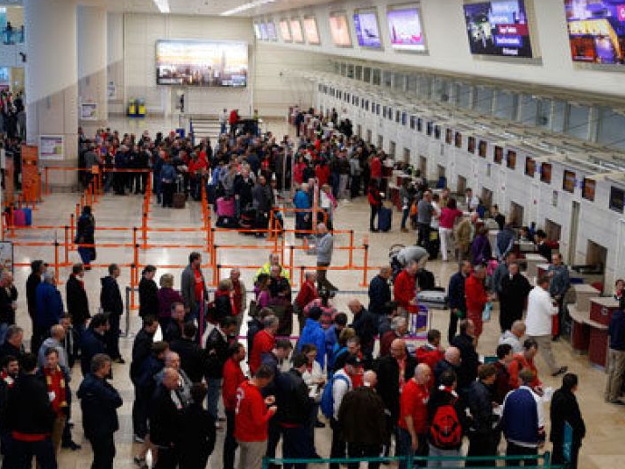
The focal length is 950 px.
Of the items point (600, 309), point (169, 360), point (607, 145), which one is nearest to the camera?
point (169, 360)

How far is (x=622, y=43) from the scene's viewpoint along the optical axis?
11.9 meters

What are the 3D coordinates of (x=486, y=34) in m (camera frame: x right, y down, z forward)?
(2.94, -3.38, 16.08)

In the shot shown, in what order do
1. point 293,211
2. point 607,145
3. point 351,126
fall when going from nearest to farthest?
point 607,145 < point 293,211 < point 351,126

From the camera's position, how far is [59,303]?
12.3 meters

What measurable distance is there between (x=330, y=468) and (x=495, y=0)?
8795mm

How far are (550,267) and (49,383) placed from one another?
9.05 meters

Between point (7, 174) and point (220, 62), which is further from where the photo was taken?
point (220, 62)

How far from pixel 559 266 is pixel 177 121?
38.4 meters

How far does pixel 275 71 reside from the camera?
5511 centimetres

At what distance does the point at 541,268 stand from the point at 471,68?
12.8ft

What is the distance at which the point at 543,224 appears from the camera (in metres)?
19.3

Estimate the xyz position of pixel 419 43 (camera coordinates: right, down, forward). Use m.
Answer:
(2.27, -4.06, 20.16)

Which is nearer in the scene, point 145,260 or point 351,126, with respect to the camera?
point 145,260

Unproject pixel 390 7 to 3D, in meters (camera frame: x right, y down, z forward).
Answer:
(1.79, -5.22, 21.82)

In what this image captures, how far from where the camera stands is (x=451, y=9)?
17629 mm

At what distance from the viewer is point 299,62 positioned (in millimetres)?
54714

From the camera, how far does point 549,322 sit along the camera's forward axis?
524 inches

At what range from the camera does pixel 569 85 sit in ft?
44.8

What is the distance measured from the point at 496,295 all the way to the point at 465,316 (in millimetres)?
2940

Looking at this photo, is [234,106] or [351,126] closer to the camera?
[351,126]

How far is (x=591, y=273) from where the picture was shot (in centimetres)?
1656

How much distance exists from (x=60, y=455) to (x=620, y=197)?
32.7ft
